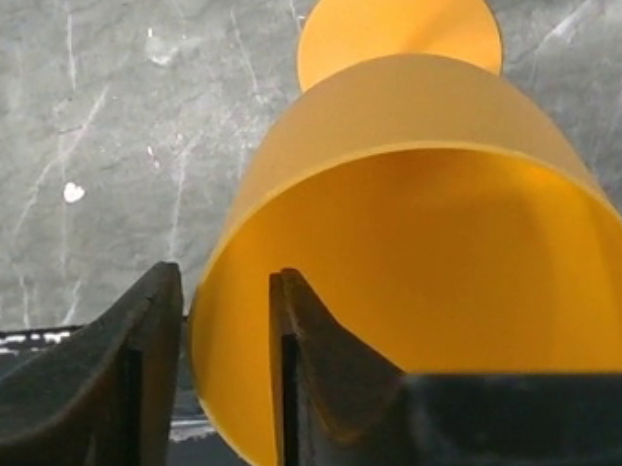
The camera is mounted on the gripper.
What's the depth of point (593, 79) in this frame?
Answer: 266 millimeters, roughly.
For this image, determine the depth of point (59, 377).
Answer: Roughly 87 millimeters.
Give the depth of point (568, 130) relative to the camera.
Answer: That's 277 millimeters.
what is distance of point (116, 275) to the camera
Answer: Estimated at 333 millimeters.
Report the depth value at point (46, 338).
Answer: That's 358 millimeters.
